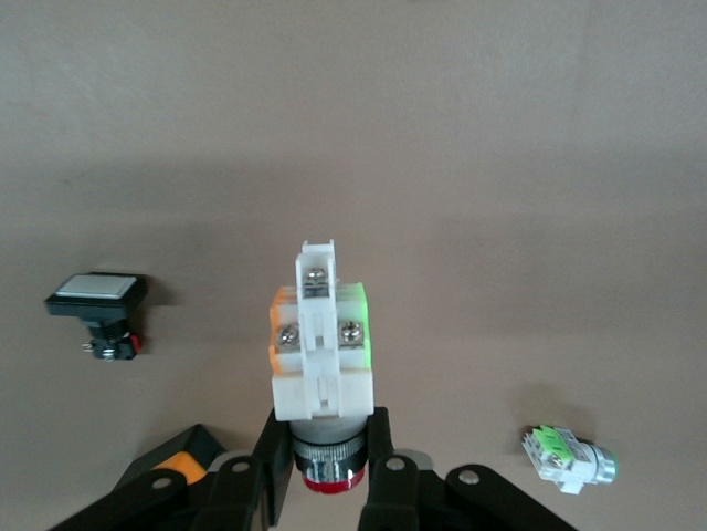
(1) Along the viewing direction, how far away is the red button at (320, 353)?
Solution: Somewhere near 12.7 centimetres.
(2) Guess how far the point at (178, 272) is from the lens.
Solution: Looks like 29.2 centimetres.
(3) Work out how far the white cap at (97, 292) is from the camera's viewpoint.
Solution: 26.9 centimetres from the camera.
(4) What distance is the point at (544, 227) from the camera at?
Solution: Maybe 28.1 centimetres.
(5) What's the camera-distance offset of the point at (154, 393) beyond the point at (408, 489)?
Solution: Close to 22.0 centimetres.
